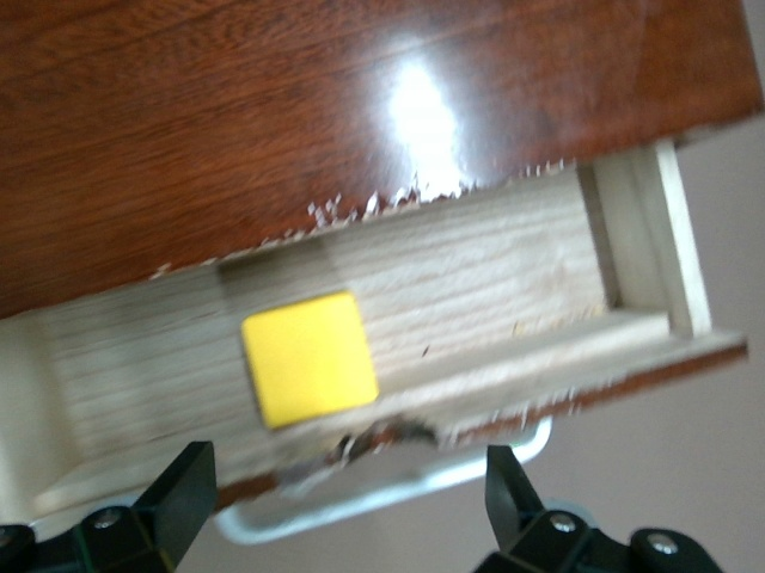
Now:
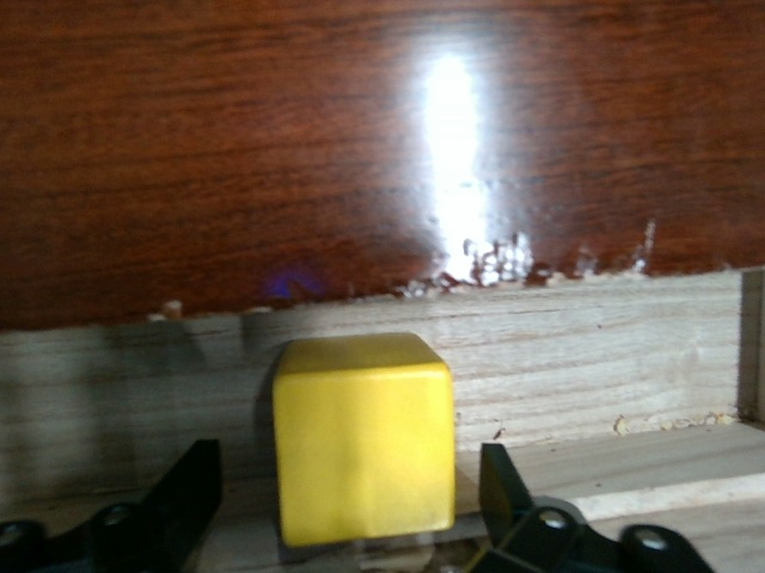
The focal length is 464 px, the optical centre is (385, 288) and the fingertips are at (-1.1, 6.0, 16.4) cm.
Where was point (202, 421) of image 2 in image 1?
[212, 378]
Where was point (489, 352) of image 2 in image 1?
[405, 293]
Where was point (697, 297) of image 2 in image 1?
[553, 224]
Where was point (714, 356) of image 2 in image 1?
[578, 265]
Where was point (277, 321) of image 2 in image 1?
[251, 298]
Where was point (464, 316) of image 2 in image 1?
[381, 270]
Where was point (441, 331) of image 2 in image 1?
[367, 284]
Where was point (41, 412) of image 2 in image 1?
[106, 389]
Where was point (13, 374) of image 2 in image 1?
[83, 367]
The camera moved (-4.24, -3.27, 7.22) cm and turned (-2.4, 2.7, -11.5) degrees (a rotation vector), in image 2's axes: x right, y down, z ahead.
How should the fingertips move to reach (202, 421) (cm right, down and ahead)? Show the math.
Same point in image 1: (212, 378)
Lens distortion: small
Corrected for the turn = (212, 378) rotated by (2.4, -2.7, 11.5) degrees = (175, 321)
Disparity in y = 321 - 421 = -100 px
Pixels from centre = 321 - 288 = 33 px
Depth = (focal length * move down - pixels from centre * move ahead) / disparity = (464 * (-3.27) - 33 * 7.22) / (-100) = (-1517.28 - 238.26) / (-100) = -1755.54 / (-100) = 17.6 cm
Right of the camera = (x - centre x) * depth / focal length = (202 - 385) * 17.6 / 464 = -6.9 cm
Down from the camera = (y - centre y) * depth / focal length = (421 - 288) * 17.6 / 464 = 5.0 cm
From the fingertips = (right, down, depth) - fingertips = (-6.9, 5.0, 17.6) - (-1.1, 6.0, 16.4) = (-5.8, -1.0, 1.2) cm
Would closing now pinch that exact spot? no
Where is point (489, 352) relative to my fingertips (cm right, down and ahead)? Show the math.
Same point in image 1: (405, 293)
Lens distortion: small
Corrected for the turn = (405, 293) rotated by (2.4, -2.7, 11.5) degrees = (384, 275)
Disparity in x = 384 - 489 = -105 px
Pixels from centre = 384 - 385 = -1 px
Depth = (focal length * move right - pixels from centre * move ahead) / disparity = (464 * (-4.24) - (-1) * 7.22) / (-105) = (-1967.36 - (-7.22)) / (-105) = -1960.14 / (-105) = 18.7 cm
Right of the camera = (x - centre x) * depth / focal length = (489 - 385) * 18.7 / 464 = 4.2 cm
Down from the camera = (y - centre y) * depth / focal length = (352 - 288) * 18.7 / 464 = 2.6 cm
From the fingertips = (right, down, depth) - fingertips = (4.2, 2.6, 18.7) - (-1.1, 6.0, 16.4) = (5.3, -3.4, 2.3) cm
Would closing now pinch that exact spot? no
